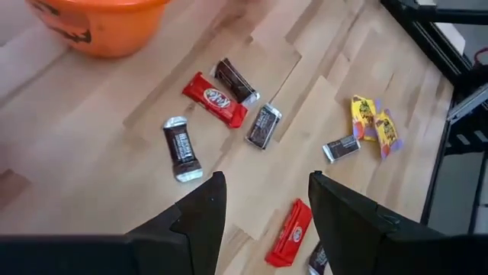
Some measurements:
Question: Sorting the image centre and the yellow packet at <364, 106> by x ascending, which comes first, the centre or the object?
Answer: the centre

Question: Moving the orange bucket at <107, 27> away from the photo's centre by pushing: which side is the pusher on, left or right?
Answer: right

